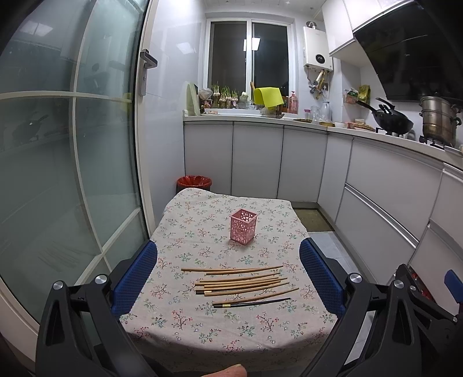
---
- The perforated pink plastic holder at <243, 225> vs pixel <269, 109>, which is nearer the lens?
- the perforated pink plastic holder at <243, 225>
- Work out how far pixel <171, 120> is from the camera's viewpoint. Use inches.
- approx. 43.4 inches
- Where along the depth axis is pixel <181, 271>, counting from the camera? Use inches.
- approx. 19.4 inches
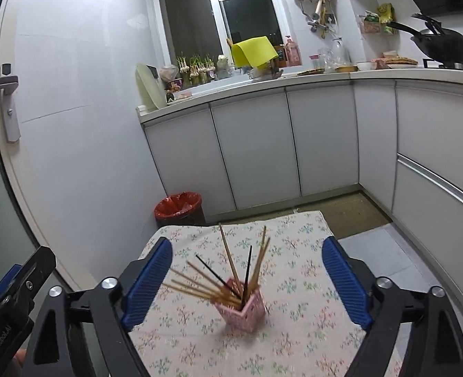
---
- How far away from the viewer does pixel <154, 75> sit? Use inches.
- approx. 51.1 inches
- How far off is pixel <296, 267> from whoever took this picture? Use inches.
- approx. 20.3 inches
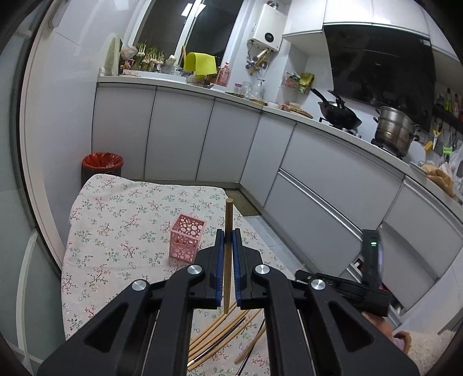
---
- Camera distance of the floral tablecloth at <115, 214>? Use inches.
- approx. 19.5 inches
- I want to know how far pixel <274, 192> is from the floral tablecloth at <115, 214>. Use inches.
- approx. 38.8 inches
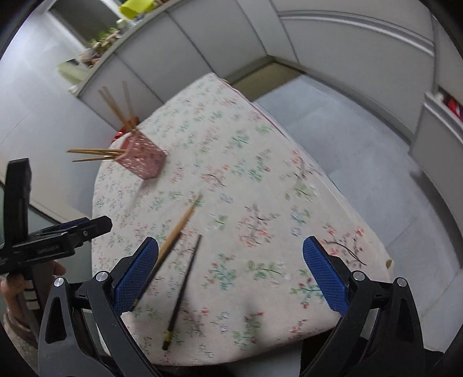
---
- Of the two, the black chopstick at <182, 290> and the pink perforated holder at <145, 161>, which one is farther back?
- the pink perforated holder
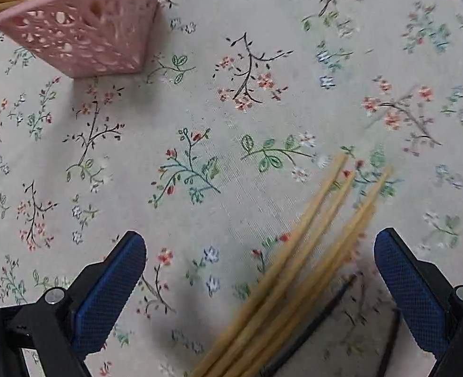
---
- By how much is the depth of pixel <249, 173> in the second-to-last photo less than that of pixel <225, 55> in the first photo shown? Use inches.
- 56.5 inches
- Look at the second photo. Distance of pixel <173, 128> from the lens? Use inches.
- approx. 43.9 inches
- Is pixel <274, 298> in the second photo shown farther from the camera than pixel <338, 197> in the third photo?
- no
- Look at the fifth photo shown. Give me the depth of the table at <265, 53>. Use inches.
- approx. 6.9 inches
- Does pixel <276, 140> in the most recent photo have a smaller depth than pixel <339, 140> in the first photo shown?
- yes
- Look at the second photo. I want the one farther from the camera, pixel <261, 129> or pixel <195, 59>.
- pixel <195, 59>
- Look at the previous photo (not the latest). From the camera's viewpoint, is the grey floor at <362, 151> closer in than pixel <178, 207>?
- no
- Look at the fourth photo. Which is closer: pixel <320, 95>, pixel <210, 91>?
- pixel <210, 91>
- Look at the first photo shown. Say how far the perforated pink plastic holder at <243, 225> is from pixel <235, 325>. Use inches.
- approx. 13.3 inches
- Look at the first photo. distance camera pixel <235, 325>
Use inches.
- approx. 12.9 inches
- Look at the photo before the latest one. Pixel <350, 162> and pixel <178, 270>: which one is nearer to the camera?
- pixel <178, 270>
